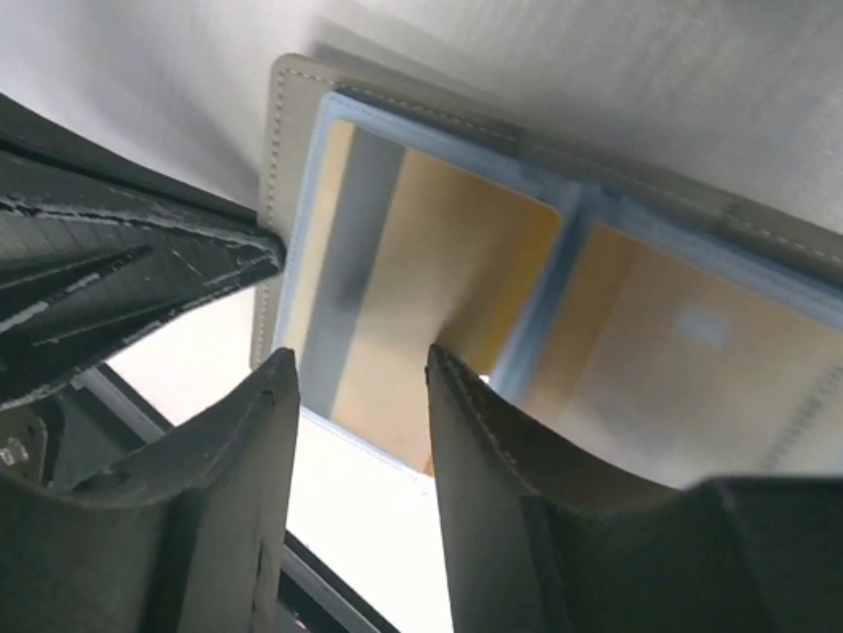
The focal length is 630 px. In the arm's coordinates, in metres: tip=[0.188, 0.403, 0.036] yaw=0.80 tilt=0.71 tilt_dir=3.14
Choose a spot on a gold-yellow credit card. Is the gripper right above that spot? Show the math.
Gold-yellow credit card: at (439, 270)
Going straight down, the gripper lands at: (385, 337)
Error right in the picture ≈ 0.014 m
Error up in the picture ≈ 0.020 m
Picture right, in the arm's axes = (cos(yaw), sin(yaw)) = (cos(0.80), sin(0.80)) = (0.697, 0.717)
Picture up, in the arm's axes = (-sin(yaw), cos(yaw)) = (-0.717, 0.697)
Move = error right * picture right + error up * picture up = 0.014 * (0.697, 0.717) + 0.020 * (-0.717, 0.697) = (-0.005, 0.024) m
Target = tip + move = (0.188, 0.403) + (-0.005, 0.024) = (0.183, 0.427) m
Distance to move = sqrt((-0.005)^2 + 0.024^2) = 0.025 m
Lined up (within 0.02 m)? 0.025 >= 0.02, so no
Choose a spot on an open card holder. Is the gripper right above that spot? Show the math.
Open card holder: at (290, 133)
Going straight down, the gripper lands at: (385, 337)
Error right in the picture ≈ -0.029 m
Error up in the picture ≈ 0.049 m
Picture right, in the arm's axes = (cos(yaw), sin(yaw)) = (cos(0.80), sin(0.80)) = (0.697, 0.717)
Picture up, in the arm's axes = (-sin(yaw), cos(yaw)) = (-0.717, 0.697)
Move = error right * picture right + error up * picture up = -0.029 * (0.697, 0.717) + 0.049 * (-0.717, 0.697) = (-0.055, 0.013) m
Target = tip + move = (0.188, 0.403) + (-0.055, 0.013) = (0.133, 0.416) m
Distance to move = sqrt((-0.055)^2 + 0.013^2) = 0.057 m
Lined up (within 0.02 m)? 0.057 >= 0.02, so no
